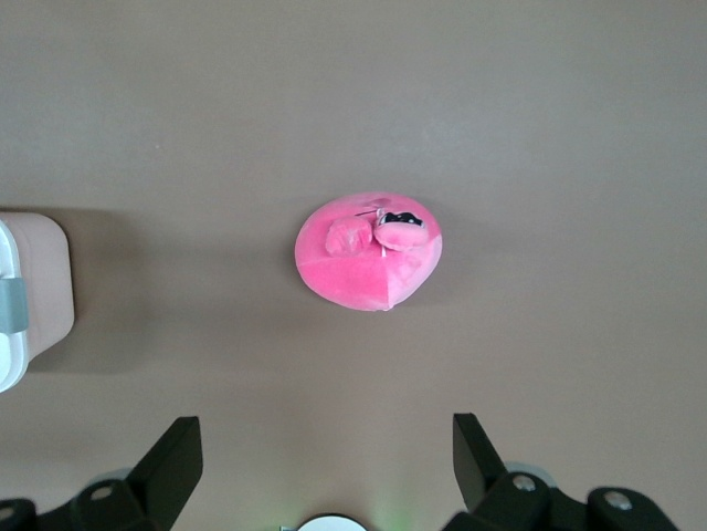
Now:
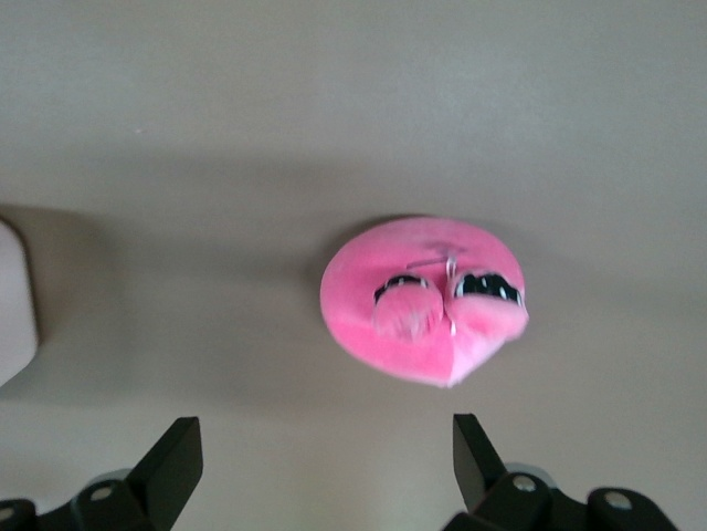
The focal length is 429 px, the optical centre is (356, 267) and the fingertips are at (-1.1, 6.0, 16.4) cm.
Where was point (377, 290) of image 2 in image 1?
[329, 226]
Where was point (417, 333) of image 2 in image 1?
[352, 243]
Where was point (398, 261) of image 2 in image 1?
[345, 214]
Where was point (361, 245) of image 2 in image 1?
[320, 208]
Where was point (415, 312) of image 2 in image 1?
[351, 229]
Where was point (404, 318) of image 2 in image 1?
[344, 234]
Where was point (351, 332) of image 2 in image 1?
[317, 268]
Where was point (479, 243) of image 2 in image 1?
[403, 202]
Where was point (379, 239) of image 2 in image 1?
[333, 205]
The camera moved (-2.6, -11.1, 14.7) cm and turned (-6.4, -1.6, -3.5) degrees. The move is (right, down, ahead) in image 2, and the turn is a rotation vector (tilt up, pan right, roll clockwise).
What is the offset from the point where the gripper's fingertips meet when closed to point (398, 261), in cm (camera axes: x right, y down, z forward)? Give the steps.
In image 1: (345, 214)
Lens distortion: small
Without the rotation = (345, 214) rotated by (6.4, 1.6, 3.5) degrees = (362, 164)
Shift in y = 164 - 261 = -97 px
Pixels from centre = 164 - 267 = -103 px
Depth = (focal length × move down - pixels from centre × move ahead) / shift = (429 × (-11.1) - (-103) × 14.7) / (-97) = (-4761.9 - (-1514.1)) / (-97) = -3247.8 / (-97) = 33.5 cm
Right of the camera = (x - centre x) × depth / focal length = (398 - 356) × 33.5 / 429 = 3.3 cm
Down from the camera = (y - centre y) × depth / focal length = (261 - 267) × 33.5 / 429 = -0.5 cm
From the fingertips = (right, down, depth) - fingertips = (3.3, -0.5, 33.5) - (-1.1, 6.0, 16.4) = (4.4, -6.5, 17.1) cm
Is that point where the fingertips would close? no
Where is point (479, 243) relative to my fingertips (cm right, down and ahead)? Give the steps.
In image 1: (403, 202)
Lens distortion: small
Without the rotation = (403, 202) rotated by (6.4, 1.6, 3.5) degrees = (422, 155)
Shift in y = 155 - 243 = -88 px
Pixels from centre = 155 - 267 = -112 px
Depth = (focal length × move down - pixels from centre × move ahead) / shift = (429 × (-11.1) - (-112) × 14.7) / (-88) = (-4761.9 - (-1646.4)) / (-88) = -3115.5 / (-88) = 35.4 cm
Right of the camera = (x - centre x) × depth / focal length = (479 - 356) × 35.4 / 429 = 10.1 cm
Down from the camera = (y - centre y) × depth / focal length = (243 - 267) × 35.4 / 429 = -2.0 cm
From the fingertips = (right, down, depth) - fingertips = (10.1, -2.0, 35.4) - (-1.1, 6.0, 16.4) = (11.2, -8.0, 19.0) cm
Is that point where the fingertips would close? no
